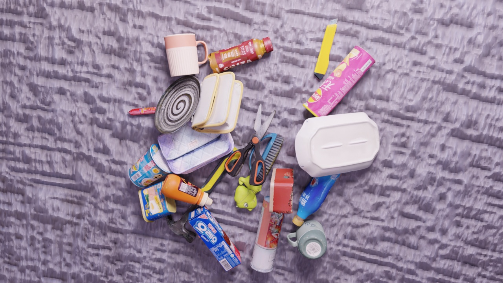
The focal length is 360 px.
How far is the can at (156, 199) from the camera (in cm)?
105.5
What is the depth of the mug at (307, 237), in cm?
103.7
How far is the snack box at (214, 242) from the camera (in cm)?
106.1
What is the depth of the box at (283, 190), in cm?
98.3
